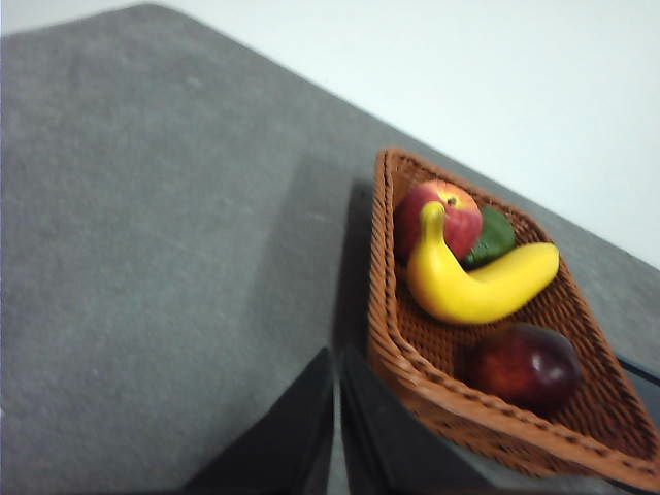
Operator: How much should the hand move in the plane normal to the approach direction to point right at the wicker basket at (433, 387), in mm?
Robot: To line the gripper up with the wicker basket at (433, 387) in its own frame, it should move 45 millimetres to the right and 70 millimetres down.
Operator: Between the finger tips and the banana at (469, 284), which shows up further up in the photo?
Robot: In the photo, the banana at (469, 284) appears further up.
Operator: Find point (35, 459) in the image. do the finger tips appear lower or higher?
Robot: The finger tips are higher in the image.
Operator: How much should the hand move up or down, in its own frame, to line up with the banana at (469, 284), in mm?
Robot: The gripper's vertical error to the banana at (469, 284), expressed in its own frame, is 68 millimetres down.
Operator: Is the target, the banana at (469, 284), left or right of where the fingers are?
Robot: Right, that's it.
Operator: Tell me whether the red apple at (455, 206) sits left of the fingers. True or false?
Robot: false
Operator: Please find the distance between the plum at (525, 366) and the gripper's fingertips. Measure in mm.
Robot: roughly 194 millimetres
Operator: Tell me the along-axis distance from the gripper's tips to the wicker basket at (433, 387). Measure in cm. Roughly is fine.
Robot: 8 centimetres from the fingertips.
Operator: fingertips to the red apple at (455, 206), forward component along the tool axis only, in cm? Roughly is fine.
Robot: 25 centimetres.
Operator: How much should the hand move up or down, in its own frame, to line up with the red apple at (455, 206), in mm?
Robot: The up/down move of the end effector in its own frame that lines it up with the red apple at (455, 206) is 27 millimetres down.
